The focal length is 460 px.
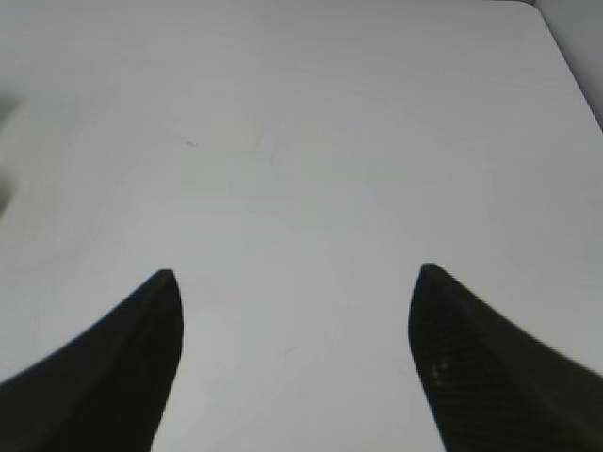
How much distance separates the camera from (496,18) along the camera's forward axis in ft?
1.842

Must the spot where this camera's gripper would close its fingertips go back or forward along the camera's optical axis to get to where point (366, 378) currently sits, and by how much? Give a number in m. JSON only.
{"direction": "forward", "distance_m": 0.190}

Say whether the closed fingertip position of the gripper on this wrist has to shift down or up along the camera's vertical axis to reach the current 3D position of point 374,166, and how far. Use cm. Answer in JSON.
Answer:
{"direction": "up", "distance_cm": 6.5}

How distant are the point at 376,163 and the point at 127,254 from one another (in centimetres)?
23.0

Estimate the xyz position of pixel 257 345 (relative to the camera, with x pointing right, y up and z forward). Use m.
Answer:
(-0.032, -0.096, 0.327)

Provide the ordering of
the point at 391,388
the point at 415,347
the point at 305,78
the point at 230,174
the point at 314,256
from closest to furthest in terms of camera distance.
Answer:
the point at 415,347, the point at 391,388, the point at 314,256, the point at 230,174, the point at 305,78

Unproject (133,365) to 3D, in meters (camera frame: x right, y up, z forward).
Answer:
(-0.031, -0.029, 0.086)

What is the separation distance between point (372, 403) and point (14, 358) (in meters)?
0.248

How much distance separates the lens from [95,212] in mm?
399

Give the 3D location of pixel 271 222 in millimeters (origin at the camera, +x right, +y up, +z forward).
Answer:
(-27, -12, 390)

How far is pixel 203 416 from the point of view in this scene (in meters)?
0.299

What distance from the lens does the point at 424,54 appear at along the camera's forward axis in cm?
52.3

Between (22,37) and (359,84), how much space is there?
41.2 centimetres

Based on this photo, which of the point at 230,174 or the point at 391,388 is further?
the point at 230,174

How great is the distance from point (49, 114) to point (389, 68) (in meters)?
0.361

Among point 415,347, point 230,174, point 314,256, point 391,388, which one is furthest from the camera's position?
point 230,174

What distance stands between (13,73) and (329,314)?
44.8 cm

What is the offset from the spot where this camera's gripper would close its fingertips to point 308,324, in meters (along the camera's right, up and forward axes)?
(0.005, -0.058, 0.214)

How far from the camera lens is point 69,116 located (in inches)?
18.68

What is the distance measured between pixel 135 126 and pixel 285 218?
7.56 inches

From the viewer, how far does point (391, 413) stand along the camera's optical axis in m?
0.298

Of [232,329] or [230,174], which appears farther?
[230,174]

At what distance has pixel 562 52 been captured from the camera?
1.801 ft

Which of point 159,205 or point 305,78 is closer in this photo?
point 159,205

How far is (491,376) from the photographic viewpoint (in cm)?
8.1

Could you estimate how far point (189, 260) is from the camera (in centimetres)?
36.9

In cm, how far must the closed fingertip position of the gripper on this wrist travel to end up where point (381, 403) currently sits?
21.3
